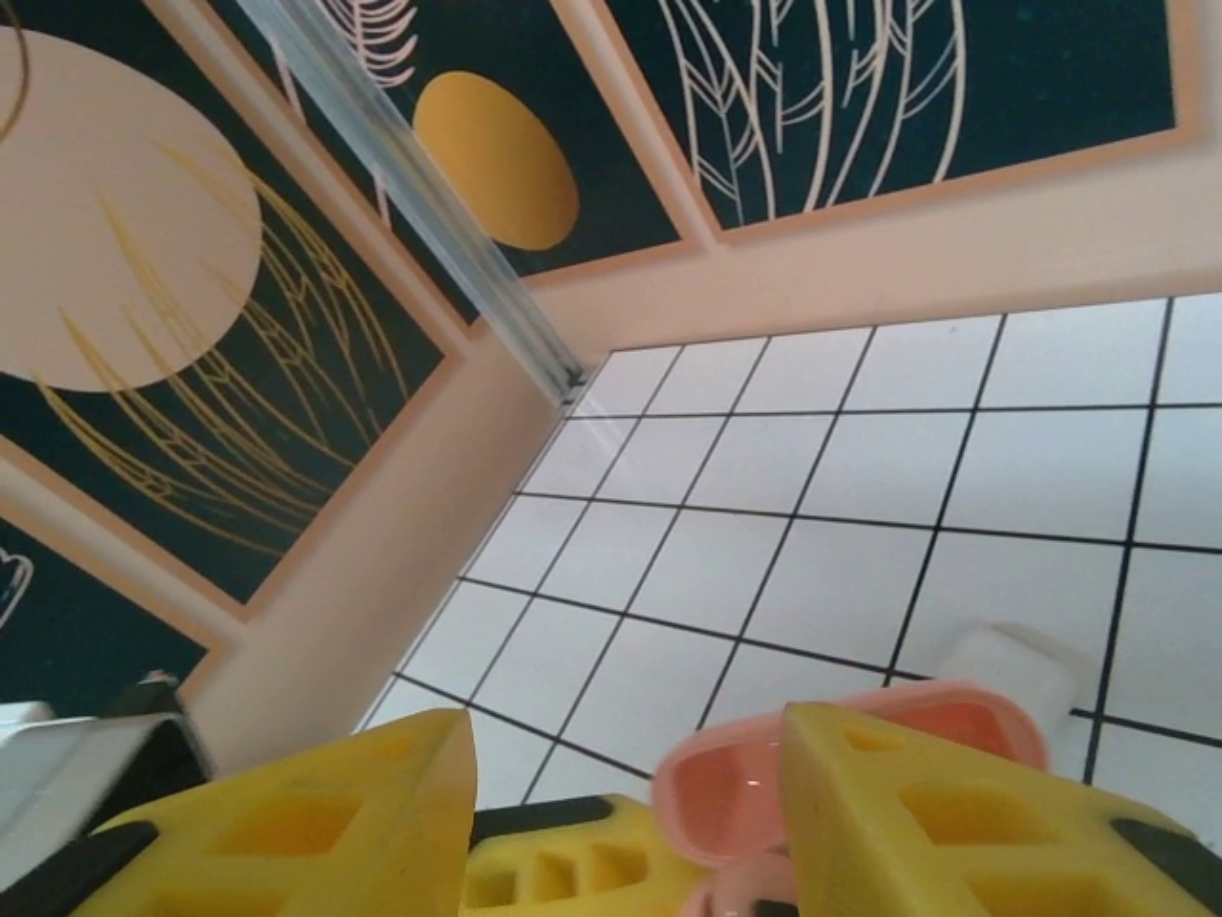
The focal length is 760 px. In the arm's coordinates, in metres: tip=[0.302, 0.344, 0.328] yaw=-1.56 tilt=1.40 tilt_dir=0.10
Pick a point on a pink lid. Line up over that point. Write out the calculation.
Pink lid: at (764, 784)
Going straight down, the gripper lands at: (757, 867)
Offset right in the picture ≈ 0.003 m
Offset up in the picture ≈ 0.013 m
Picture right, in the arm's axes = (cos(yaw), sin(yaw)) = (cos(-1.56), sin(-1.56)) = (0.011, -1.000)
Picture up, in the arm's axes = (-sin(yaw), cos(yaw)) = (1.000, 0.011)
Move = offset right × picture right + offset up × picture up = 0.003 × (0.011, -1.000) + 0.013 × (1.000, 0.011) = (0.013, -0.003) m
Goal = tip + move = (0.302, 0.344) + (0.013, -0.003) = (0.315, 0.341) m
Distance to move = √(0.013² + (-0.003)²) = 0.013 m
Lined up already (within 0.02 m)? 0.013 < 0.02, so yes
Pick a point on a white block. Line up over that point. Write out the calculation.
White block: at (1012, 669)
Going straight down, the gripper lands at: (757, 867)
Offset right in the picture ≈ 0.053 m
Offset up in the picture ≈ 0.177 m
Picture right, in the arm's axes = (cos(yaw), sin(yaw)) = (cos(-1.56), sin(-1.56)) = (0.011, -1.000)
Picture up, in the arm's axes = (-sin(yaw), cos(yaw)) = (1.000, 0.011)
Move = offset right × picture right + offset up × picture up = 0.053 × (0.011, -1.000) + 0.177 × (1.000, 0.011) = (0.178, -0.051) m
Goal = tip + move = (0.302, 0.344) + (0.178, -0.051) = (0.480, 0.293) m
Distance to move = √(0.178² + (-0.051)²) = 0.185 m
Lined up already (within 0.02 m)? 0.185 ≥ 0.02, so no
